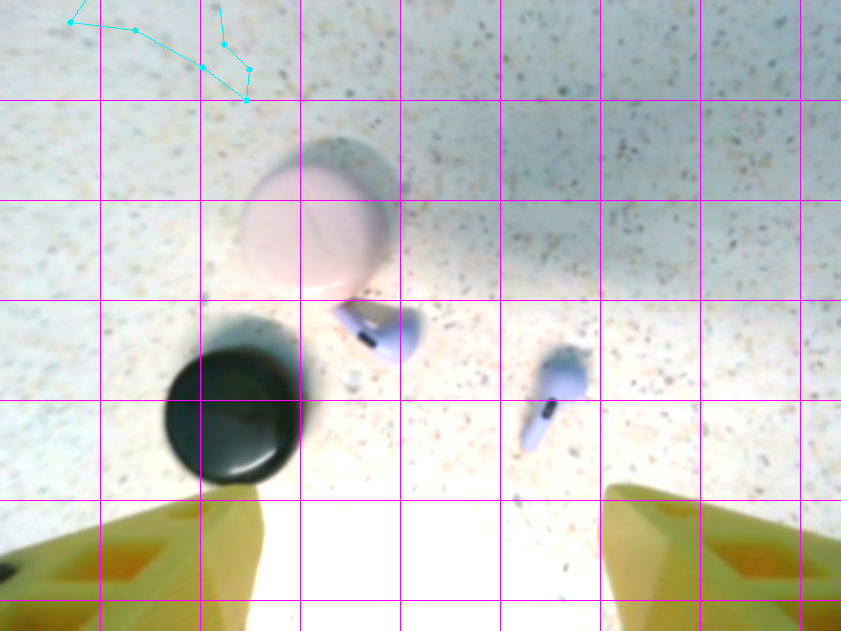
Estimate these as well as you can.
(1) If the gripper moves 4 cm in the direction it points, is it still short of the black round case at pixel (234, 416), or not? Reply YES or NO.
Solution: YES
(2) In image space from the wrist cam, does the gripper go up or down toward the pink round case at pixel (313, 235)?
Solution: up
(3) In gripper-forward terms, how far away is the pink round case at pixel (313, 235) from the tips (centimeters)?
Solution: 9.3
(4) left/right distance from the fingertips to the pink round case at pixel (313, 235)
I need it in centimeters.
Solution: left: 3.7
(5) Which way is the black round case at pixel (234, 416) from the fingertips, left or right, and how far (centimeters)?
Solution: left: 6.5
